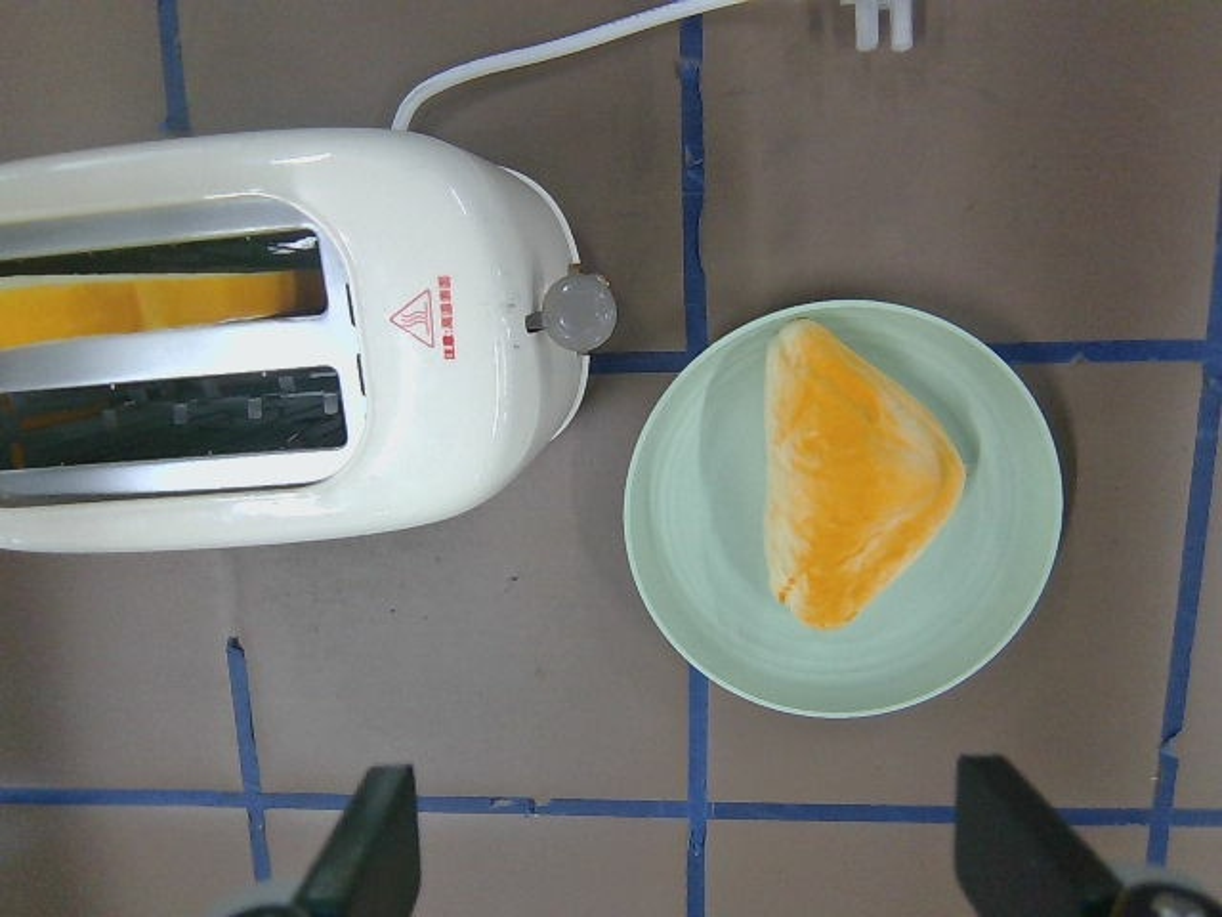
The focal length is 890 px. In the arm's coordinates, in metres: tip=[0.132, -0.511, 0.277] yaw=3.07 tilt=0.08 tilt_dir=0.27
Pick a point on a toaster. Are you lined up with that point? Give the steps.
Toaster: pixel (273, 335)
Spot straight below the gripper: (685, 499)
Offset right in the image ≈ -0.126 m
Offset up in the image ≈ 0.081 m
Image right, in the arm's axes = (cos(yaw), sin(yaw)) = (cos(3.07), sin(3.07)) = (-0.997, 0.072)
Image up, in the arm's axes = (-sin(yaw), cos(yaw)) = (-0.072, -0.997)
Move = offset right · image right + offset up · image up = -0.126 · (-0.997, 0.072) + 0.081 · (-0.072, -0.997) = (0.120, -0.090) m
Target = tip + move = (0.132, -0.511) + (0.120, -0.090) = (0.252, -0.601) m
Distance to move = √(0.120² + (-0.090)²) = 0.150 m
Lined up (within 0.02 m)? 0.150 ≥ 0.02, so no
